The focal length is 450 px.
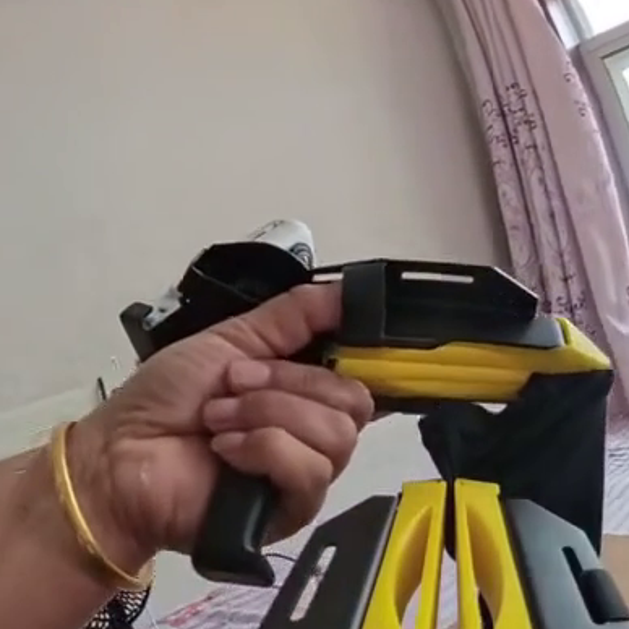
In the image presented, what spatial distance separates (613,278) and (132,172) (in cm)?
211.6

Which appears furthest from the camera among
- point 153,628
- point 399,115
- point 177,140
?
point 399,115

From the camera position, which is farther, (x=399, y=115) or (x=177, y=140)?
(x=399, y=115)

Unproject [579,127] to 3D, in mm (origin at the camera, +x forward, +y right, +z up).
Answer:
(2097, 1252, 1073)

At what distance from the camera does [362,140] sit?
7.460 ft

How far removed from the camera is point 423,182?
240.4 centimetres

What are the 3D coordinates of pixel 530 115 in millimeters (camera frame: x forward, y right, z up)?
(2333, 1085, 1182)

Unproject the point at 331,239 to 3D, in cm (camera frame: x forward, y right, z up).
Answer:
(201.2, 6.4, 32.2)

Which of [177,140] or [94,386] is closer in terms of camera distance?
[94,386]

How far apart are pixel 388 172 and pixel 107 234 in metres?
1.331

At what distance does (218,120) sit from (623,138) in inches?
84.96

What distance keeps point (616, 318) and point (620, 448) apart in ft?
2.353

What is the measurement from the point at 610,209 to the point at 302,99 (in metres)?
1.553

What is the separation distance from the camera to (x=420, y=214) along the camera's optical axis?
232.5 centimetres

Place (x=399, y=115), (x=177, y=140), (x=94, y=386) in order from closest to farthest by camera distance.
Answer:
(x=94, y=386)
(x=177, y=140)
(x=399, y=115)

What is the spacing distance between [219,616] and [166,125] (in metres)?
1.732

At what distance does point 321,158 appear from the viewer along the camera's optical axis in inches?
83.38

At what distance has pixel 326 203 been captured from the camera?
2.059 meters

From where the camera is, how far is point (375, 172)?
225.4 cm

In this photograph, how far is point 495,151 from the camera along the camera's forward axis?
2537mm

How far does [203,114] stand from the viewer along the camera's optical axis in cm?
189.9

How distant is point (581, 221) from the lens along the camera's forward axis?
2.072 m
